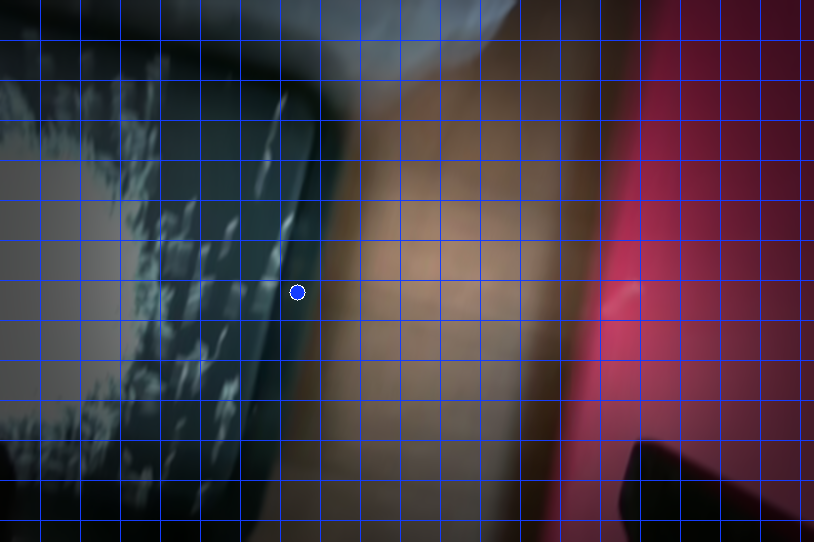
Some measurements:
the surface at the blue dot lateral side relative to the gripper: left
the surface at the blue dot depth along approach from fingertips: 5.8 inches
